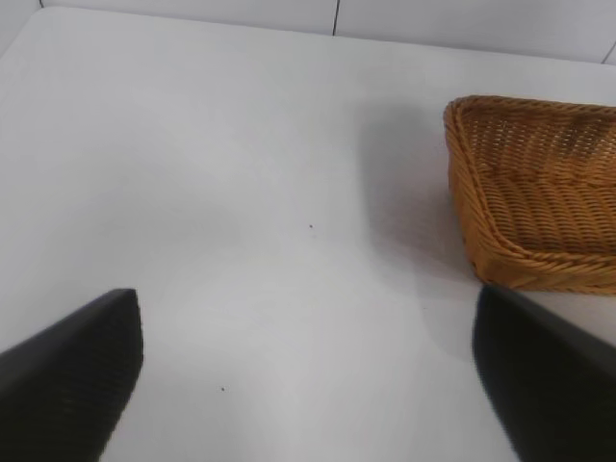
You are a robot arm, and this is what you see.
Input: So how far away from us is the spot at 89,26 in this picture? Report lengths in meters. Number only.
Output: 0.614
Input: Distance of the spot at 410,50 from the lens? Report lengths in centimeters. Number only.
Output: 65.9
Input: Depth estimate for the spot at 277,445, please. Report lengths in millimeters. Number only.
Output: 344
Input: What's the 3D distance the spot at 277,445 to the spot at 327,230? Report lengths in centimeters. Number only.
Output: 19.1
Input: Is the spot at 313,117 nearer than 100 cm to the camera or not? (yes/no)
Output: yes
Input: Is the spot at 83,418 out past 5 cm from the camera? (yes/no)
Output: yes
